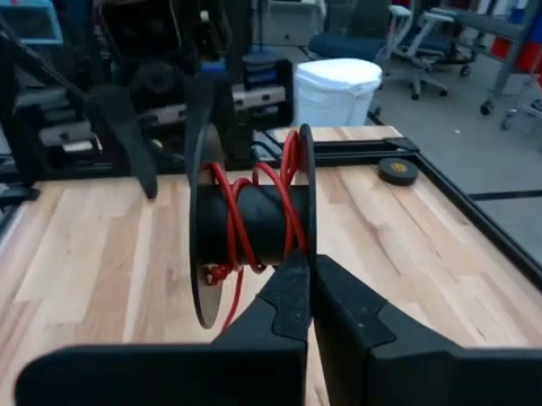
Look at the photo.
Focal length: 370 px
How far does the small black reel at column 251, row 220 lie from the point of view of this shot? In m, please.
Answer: 0.128 m
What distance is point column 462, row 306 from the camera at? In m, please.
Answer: 0.462 m
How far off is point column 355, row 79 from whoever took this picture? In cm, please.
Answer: 173.2 cm
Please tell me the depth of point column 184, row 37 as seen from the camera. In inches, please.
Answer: 9.5 in
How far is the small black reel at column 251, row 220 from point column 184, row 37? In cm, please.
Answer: 16.8 cm
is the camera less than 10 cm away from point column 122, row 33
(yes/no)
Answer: no
